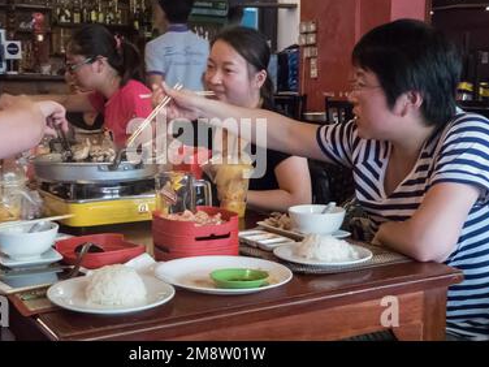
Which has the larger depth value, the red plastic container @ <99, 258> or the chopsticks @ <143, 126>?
The chopsticks.
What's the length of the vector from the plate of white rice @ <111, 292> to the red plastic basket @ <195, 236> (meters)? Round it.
0.3 m.
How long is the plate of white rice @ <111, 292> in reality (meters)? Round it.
0.2 m.
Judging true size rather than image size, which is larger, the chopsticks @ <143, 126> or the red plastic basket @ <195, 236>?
The chopsticks.
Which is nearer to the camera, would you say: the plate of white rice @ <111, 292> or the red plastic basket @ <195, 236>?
The plate of white rice.
